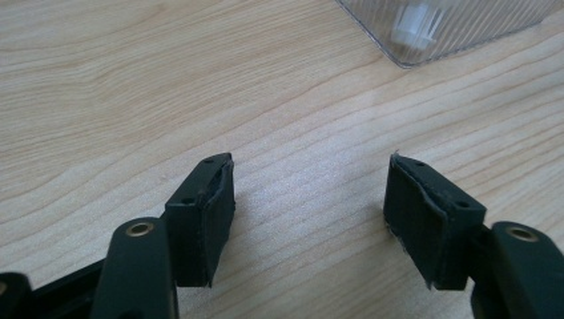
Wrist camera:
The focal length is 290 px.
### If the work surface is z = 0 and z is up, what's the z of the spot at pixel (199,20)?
Its height is 0.0 centimetres.

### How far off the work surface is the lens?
It's 10.3 centimetres up.

